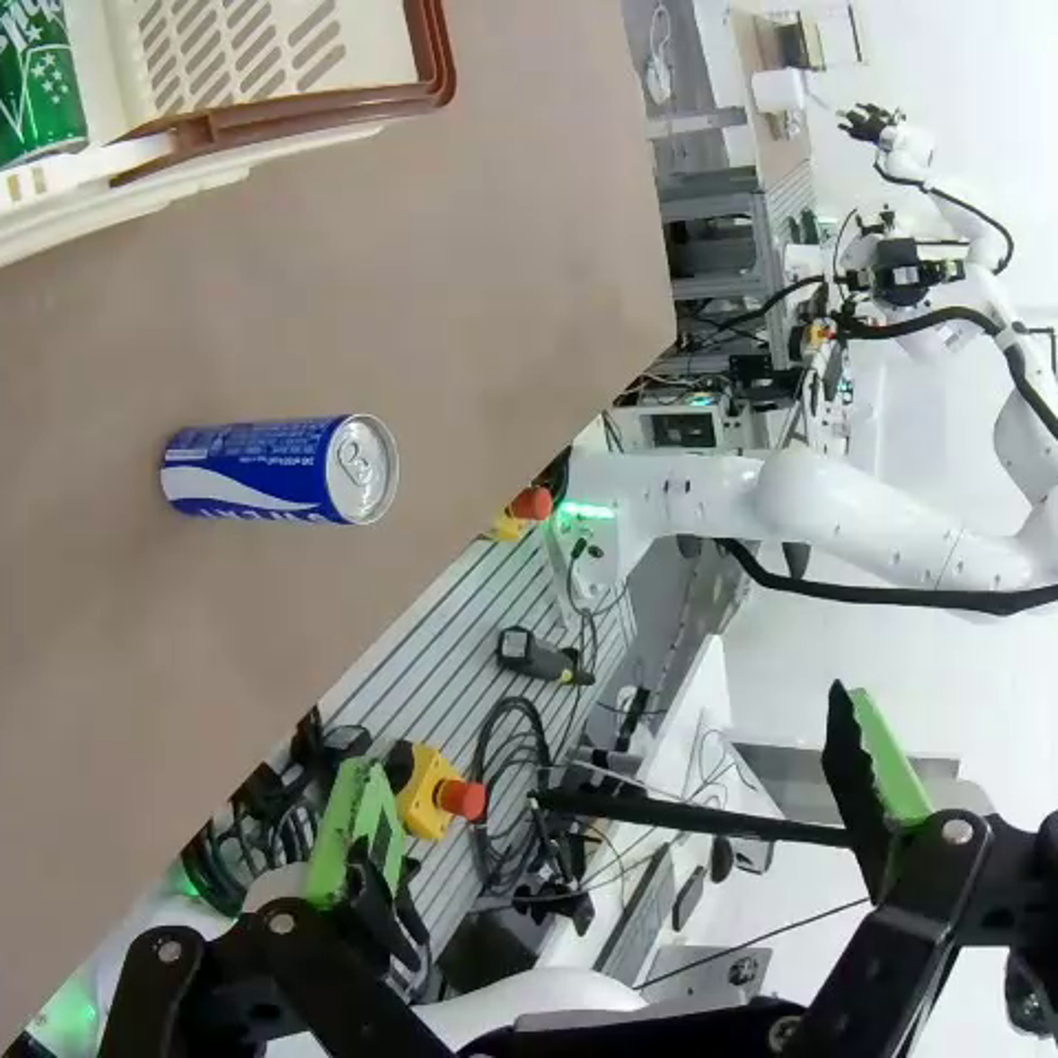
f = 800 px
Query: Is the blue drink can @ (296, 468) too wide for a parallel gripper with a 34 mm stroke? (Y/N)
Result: Y.
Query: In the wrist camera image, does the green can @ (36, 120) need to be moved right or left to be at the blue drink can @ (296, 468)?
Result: Right.
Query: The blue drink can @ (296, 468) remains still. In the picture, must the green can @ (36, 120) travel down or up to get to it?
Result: Down.
